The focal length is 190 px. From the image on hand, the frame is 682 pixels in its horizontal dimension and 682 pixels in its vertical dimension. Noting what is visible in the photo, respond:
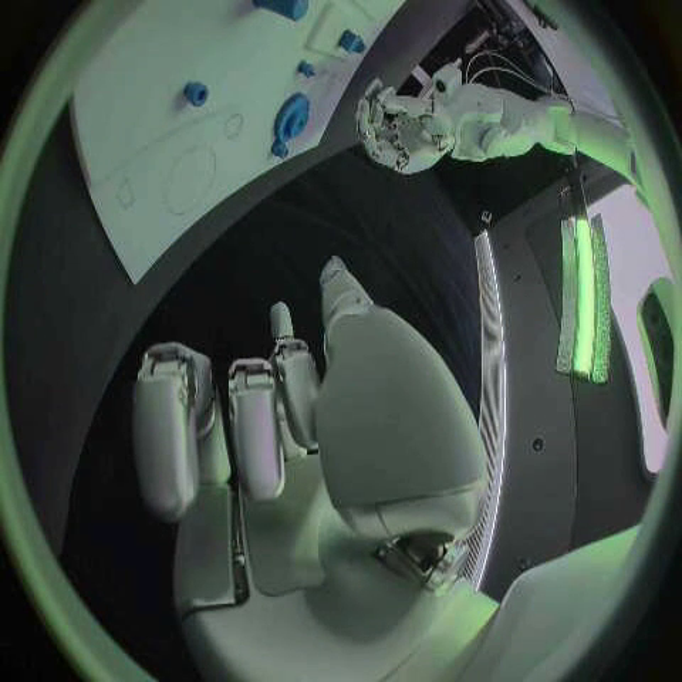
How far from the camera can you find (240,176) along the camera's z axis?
0.203m

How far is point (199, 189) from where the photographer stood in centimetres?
15.1

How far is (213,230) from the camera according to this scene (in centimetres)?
24.3

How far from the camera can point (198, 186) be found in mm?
146

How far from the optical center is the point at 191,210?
160 millimetres

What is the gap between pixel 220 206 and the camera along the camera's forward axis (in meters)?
0.221

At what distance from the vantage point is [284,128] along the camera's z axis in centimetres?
19.1

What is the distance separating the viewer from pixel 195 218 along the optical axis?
0.175 metres

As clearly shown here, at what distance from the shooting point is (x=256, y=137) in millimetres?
171
